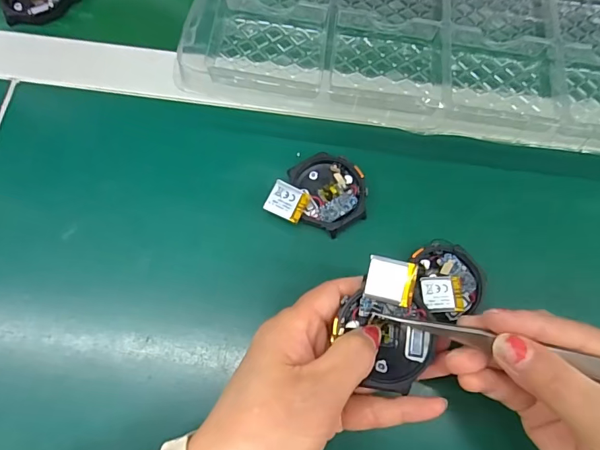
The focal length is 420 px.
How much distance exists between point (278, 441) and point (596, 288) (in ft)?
0.74

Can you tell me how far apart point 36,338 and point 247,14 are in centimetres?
23.4

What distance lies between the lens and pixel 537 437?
20.4 centimetres

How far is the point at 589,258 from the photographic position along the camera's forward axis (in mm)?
265

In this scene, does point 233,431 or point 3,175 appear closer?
point 233,431

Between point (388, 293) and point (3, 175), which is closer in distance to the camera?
point (388, 293)

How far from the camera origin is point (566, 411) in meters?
0.16

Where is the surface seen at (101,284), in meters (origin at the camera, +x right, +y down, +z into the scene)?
(-0.121, 0.037, 0.258)

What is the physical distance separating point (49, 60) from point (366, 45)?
230 mm

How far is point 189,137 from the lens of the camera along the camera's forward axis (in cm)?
29.6

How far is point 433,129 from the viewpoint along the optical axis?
24.2 cm

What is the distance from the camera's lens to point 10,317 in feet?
0.82

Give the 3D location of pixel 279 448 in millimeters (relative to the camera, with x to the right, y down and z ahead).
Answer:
(-8, 87, 162)

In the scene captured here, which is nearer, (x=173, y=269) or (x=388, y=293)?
(x=388, y=293)

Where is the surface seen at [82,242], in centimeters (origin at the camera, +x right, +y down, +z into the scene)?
(-13.7, 1.1, 26.6)

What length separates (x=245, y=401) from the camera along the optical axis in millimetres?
172

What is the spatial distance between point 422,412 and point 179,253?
166 millimetres

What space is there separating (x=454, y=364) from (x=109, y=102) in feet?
0.92

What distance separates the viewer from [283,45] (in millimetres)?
261

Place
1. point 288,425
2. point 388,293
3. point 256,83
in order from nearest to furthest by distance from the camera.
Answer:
point 288,425 → point 388,293 → point 256,83

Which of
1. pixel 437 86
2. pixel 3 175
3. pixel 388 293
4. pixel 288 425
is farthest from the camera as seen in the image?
pixel 3 175

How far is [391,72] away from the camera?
0.26 metres

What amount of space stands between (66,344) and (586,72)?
36.3 cm
